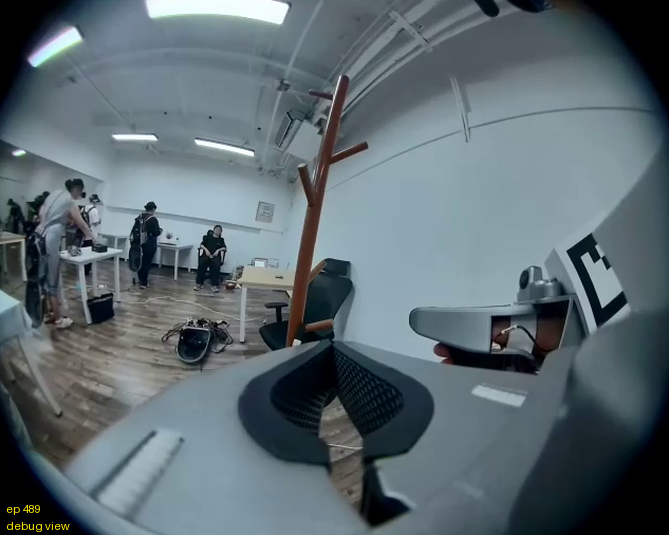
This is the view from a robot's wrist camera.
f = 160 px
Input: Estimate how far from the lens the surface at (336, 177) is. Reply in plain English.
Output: I'd estimate 218.7cm.
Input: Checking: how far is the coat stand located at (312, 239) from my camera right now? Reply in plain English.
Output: It's 32.2cm away.
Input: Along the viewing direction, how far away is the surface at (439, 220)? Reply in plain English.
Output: Around 86.3cm.
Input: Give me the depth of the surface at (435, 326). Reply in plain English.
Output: It's about 11.4cm away.
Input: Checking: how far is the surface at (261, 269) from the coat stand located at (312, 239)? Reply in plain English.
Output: approx 219.6cm
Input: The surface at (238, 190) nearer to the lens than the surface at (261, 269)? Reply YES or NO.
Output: NO
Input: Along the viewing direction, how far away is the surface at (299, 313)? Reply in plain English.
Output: The camera is 33.7cm from the surface at (299, 313).
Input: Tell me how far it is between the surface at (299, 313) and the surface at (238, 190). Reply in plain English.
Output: ~466.3cm
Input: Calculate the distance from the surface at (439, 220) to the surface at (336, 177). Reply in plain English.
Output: I'd say 180.9cm.
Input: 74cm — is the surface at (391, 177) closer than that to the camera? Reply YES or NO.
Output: NO
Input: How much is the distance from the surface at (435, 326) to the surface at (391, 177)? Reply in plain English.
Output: That's roughly 147.3cm.
